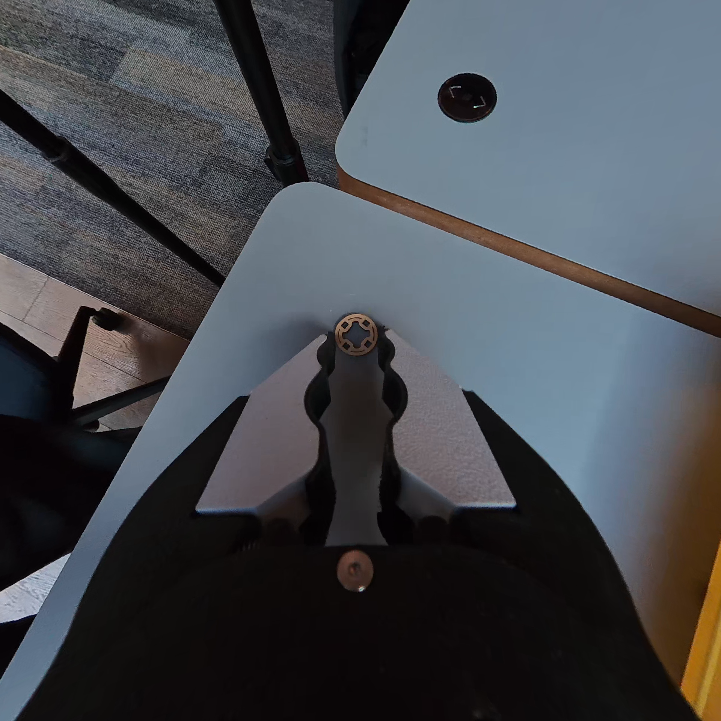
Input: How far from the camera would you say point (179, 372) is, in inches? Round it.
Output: 6 inches
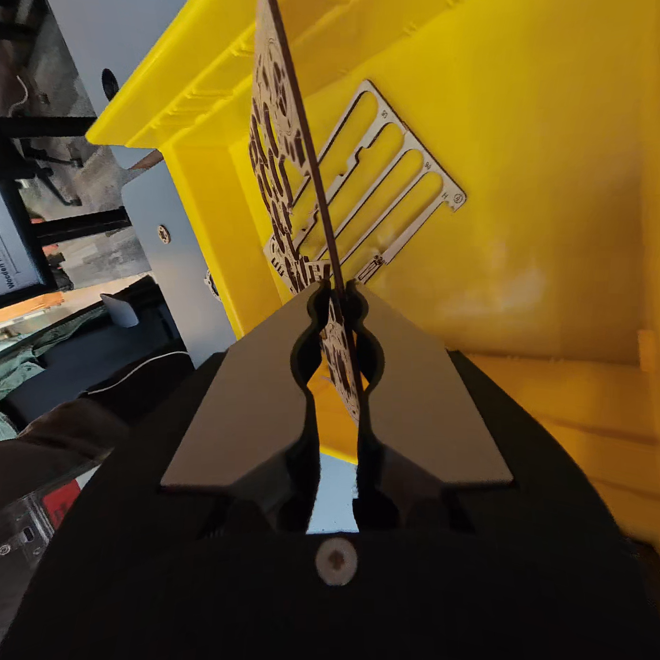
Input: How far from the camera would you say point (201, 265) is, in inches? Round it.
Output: 16 inches
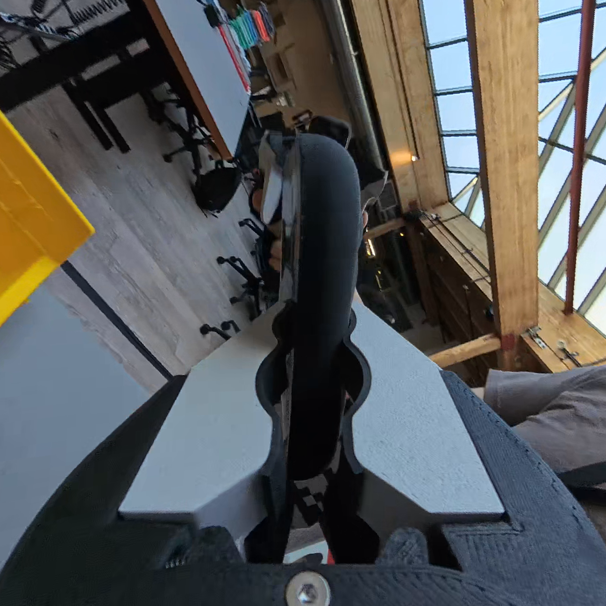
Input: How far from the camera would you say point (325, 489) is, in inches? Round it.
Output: 10 inches
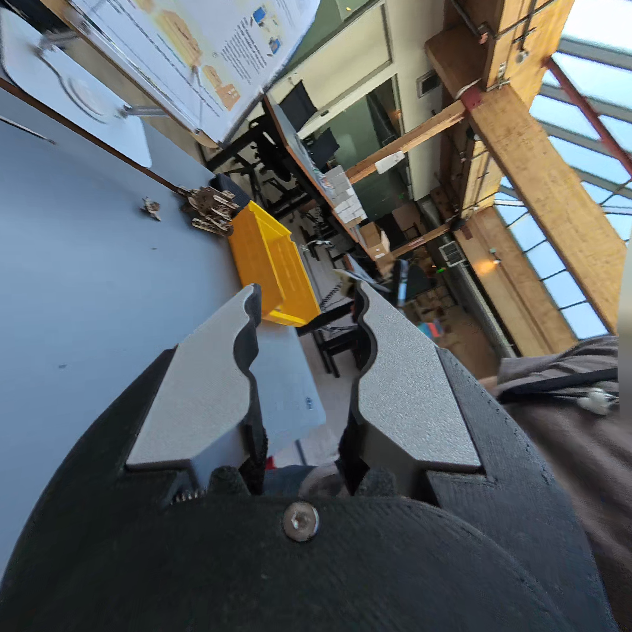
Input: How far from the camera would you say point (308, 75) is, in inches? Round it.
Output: 176 inches
